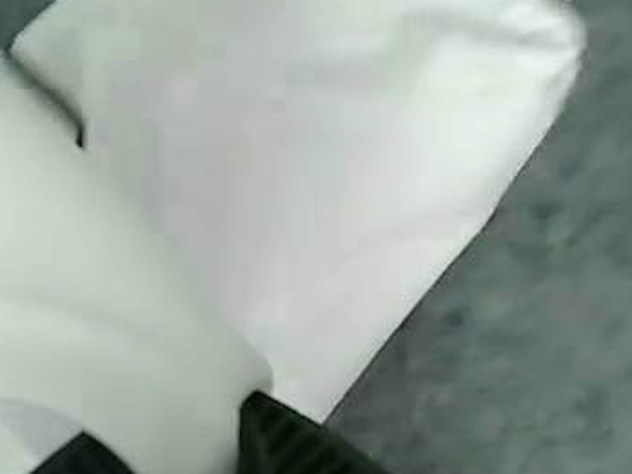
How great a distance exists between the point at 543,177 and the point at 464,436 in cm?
7.3

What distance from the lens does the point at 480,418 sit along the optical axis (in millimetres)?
224

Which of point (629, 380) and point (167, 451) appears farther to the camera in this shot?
point (629, 380)

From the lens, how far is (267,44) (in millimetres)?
191

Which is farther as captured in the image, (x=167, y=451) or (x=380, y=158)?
(x=380, y=158)

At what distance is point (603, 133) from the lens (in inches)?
8.00

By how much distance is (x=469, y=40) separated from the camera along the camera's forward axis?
0.193m

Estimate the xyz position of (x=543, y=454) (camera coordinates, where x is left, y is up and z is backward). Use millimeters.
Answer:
(-61, -59, -229)

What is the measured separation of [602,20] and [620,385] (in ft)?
0.306

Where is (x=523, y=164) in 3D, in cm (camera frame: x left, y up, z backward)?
(-5.0, 1.7, -20.5)

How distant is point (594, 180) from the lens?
0.207 metres

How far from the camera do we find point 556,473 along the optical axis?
0.756 feet

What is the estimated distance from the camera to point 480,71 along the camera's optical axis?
7.63 inches

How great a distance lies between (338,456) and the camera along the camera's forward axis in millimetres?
113

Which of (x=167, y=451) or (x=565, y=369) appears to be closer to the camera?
(x=167, y=451)

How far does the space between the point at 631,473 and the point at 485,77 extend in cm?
11.6

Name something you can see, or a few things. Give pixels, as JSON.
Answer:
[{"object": "white shirt", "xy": [276, 173]}]

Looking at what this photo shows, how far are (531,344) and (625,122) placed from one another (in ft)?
0.194
